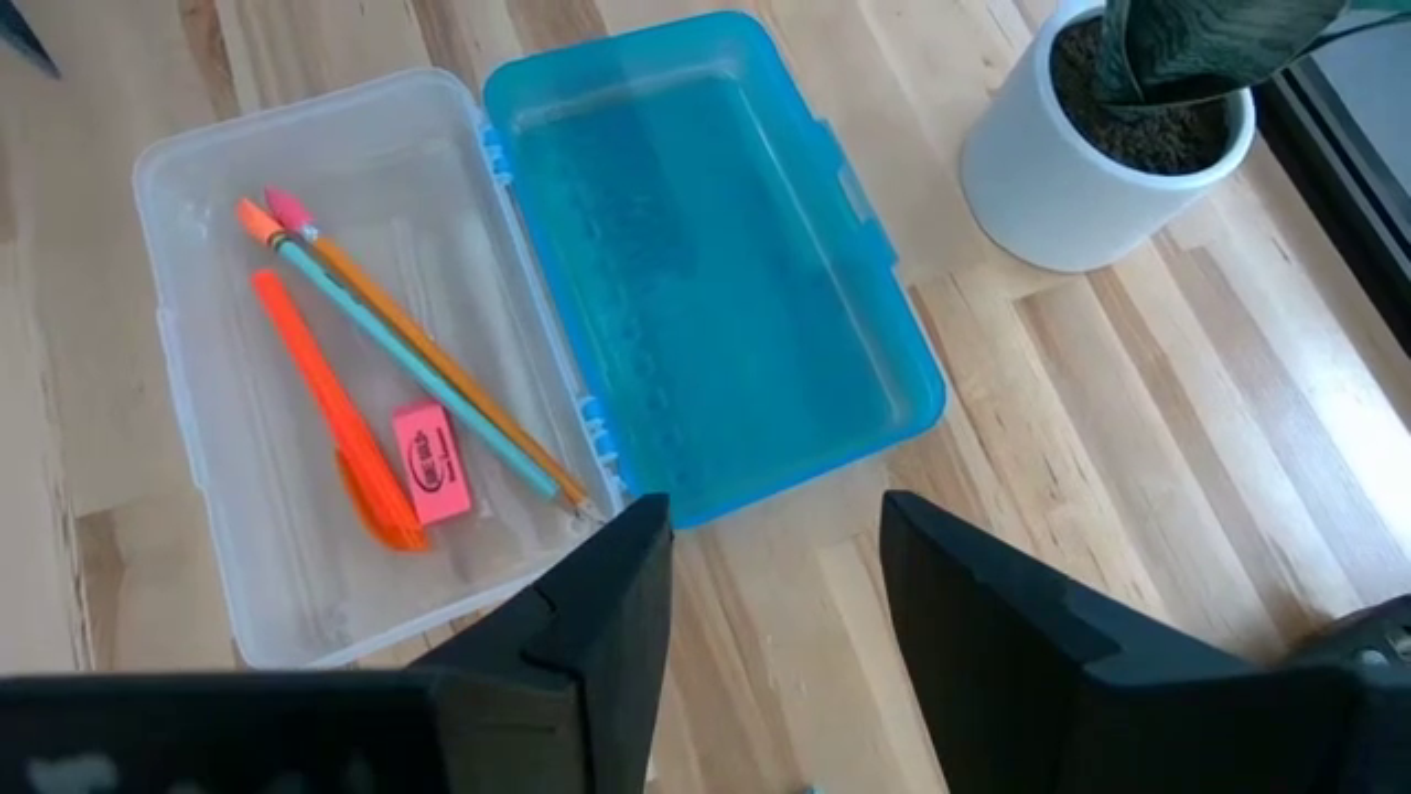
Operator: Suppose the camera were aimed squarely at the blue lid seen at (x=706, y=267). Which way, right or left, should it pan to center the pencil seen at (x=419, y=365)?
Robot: left
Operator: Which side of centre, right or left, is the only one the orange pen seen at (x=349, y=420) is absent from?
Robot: right
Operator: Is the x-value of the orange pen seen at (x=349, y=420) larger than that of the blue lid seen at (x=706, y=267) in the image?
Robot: no
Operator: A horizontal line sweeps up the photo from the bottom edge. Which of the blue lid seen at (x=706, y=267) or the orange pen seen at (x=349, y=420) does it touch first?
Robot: the orange pen
